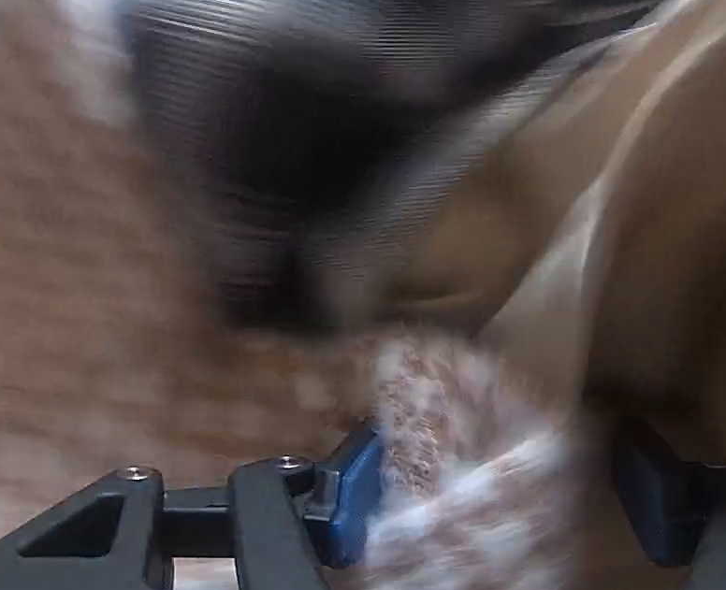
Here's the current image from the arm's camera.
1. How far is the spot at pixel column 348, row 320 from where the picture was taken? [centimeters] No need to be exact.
17 cm
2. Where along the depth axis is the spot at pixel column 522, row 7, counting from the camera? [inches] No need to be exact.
7 in
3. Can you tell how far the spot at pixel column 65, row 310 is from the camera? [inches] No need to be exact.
6 in
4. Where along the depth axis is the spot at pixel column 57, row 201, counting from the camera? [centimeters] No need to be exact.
16 cm
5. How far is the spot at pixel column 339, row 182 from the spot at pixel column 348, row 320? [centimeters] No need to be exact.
3 cm
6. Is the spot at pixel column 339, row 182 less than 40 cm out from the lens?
yes
